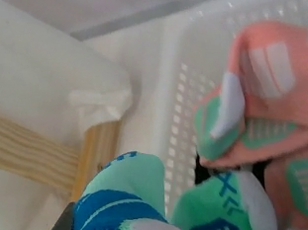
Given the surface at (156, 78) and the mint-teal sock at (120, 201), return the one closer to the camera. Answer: The mint-teal sock at (120, 201).
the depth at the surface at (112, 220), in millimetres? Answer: About 96 millimetres.
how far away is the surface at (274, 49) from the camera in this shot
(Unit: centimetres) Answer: About 28.2 centimetres.
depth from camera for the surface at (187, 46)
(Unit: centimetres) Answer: About 37.6 centimetres.
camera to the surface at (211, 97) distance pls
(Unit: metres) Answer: About 0.333 metres.
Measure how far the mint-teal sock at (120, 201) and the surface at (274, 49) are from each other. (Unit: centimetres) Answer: About 20.9 centimetres.
